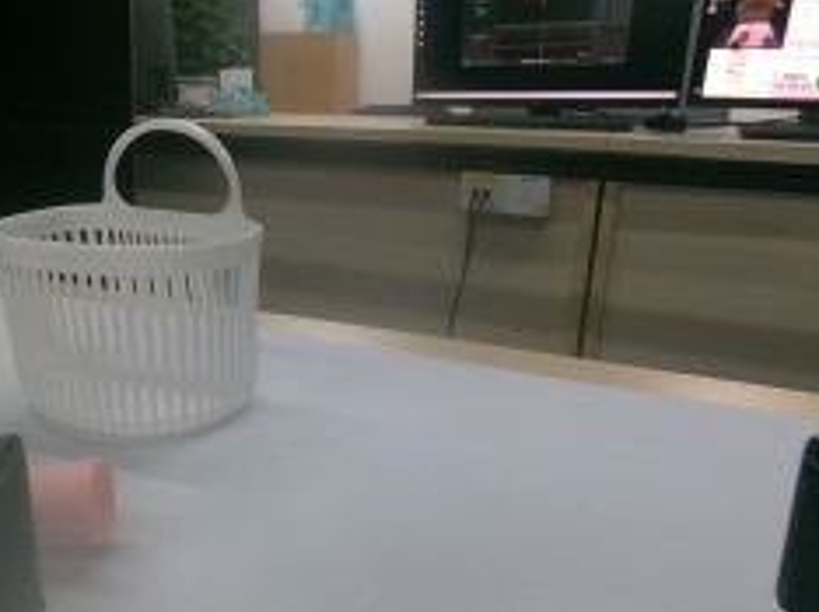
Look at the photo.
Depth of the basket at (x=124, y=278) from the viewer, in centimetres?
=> 32.9 cm
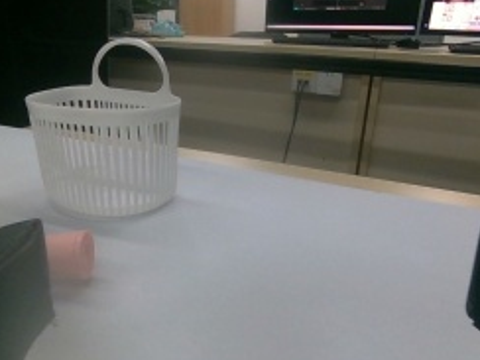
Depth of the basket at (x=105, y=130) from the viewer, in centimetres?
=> 33.0 cm
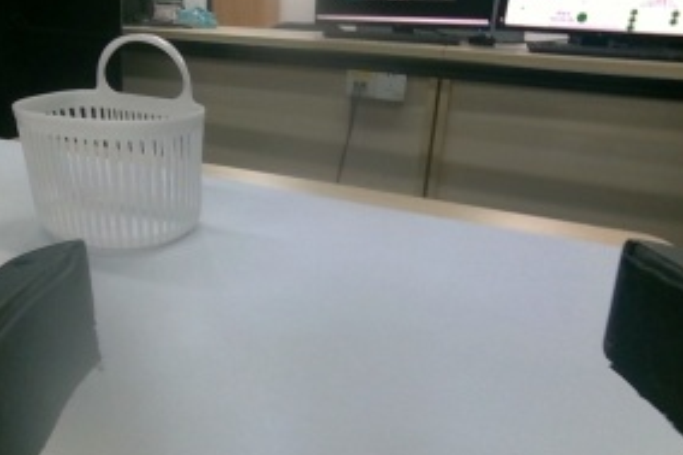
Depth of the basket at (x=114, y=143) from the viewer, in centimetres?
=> 33.4 cm
